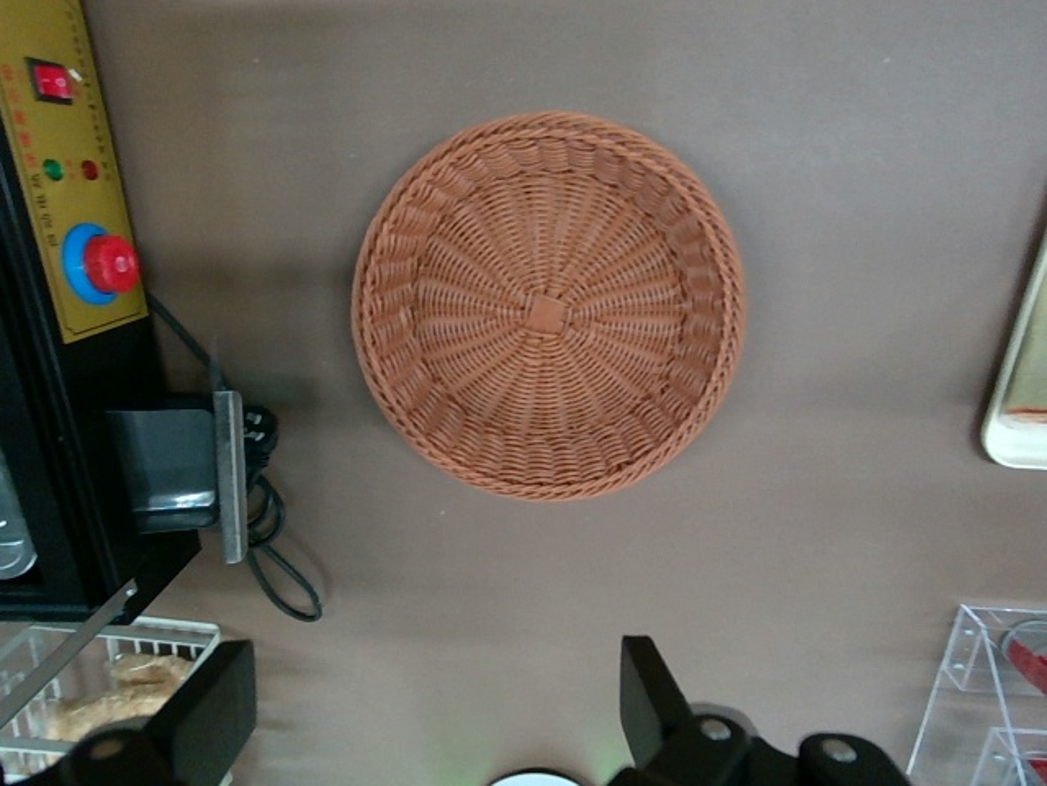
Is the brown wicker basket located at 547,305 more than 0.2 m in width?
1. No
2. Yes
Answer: 2. Yes
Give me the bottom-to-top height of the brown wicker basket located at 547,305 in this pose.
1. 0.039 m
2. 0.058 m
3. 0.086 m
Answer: 2. 0.058 m
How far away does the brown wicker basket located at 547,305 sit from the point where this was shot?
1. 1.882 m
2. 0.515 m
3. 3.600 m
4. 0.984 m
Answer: 2. 0.515 m
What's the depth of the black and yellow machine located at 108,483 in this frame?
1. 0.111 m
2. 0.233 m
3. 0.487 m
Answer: 3. 0.487 m
